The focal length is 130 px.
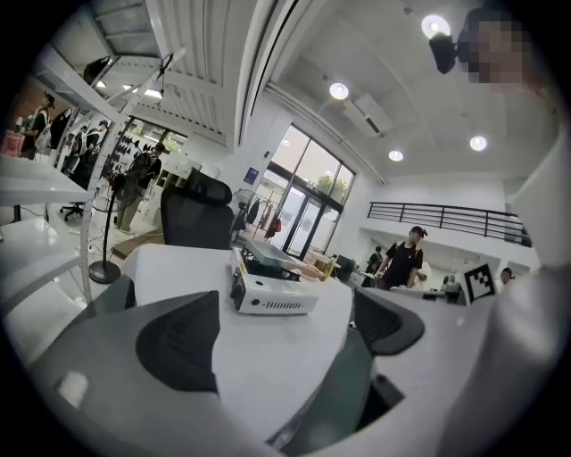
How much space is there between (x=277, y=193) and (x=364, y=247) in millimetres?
4825

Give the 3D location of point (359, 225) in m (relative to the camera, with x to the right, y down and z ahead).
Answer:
(3.188, -0.063, 5.604)

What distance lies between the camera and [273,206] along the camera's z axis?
414.5 cm

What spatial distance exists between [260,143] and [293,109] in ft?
5.388

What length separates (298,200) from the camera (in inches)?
179.65

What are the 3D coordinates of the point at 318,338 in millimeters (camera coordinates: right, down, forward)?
(83, 315, 309)

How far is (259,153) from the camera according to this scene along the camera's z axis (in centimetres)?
353.9

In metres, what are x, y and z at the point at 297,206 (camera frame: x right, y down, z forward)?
(0.306, -0.695, 4.577)

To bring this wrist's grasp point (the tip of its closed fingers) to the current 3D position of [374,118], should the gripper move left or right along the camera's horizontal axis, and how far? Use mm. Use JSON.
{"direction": "right", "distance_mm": 2639}

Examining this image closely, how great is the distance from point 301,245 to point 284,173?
255.3cm

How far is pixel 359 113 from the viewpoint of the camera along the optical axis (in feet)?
10.341

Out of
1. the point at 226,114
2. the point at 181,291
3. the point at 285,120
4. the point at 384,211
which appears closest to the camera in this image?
the point at 181,291

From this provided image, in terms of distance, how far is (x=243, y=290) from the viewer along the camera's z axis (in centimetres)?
30.5

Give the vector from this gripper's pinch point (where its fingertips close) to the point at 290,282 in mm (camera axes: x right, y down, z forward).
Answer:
(-2, 141, 339)

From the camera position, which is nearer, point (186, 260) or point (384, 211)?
point (186, 260)

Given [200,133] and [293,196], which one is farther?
[293,196]

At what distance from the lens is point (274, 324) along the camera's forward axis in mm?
313

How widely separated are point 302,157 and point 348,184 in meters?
2.459

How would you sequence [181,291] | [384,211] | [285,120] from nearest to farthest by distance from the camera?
1. [181,291]
2. [285,120]
3. [384,211]

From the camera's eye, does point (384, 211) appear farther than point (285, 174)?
Yes

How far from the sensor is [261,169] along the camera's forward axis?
11.951 feet

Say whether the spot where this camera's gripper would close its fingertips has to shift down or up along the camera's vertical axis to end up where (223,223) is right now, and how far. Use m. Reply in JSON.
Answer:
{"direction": "up", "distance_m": 0.075}

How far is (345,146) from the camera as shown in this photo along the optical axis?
4.360m

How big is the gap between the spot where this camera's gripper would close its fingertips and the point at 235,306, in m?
0.292

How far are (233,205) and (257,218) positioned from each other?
756 mm

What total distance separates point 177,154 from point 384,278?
15.521 ft

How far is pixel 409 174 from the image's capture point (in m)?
4.256
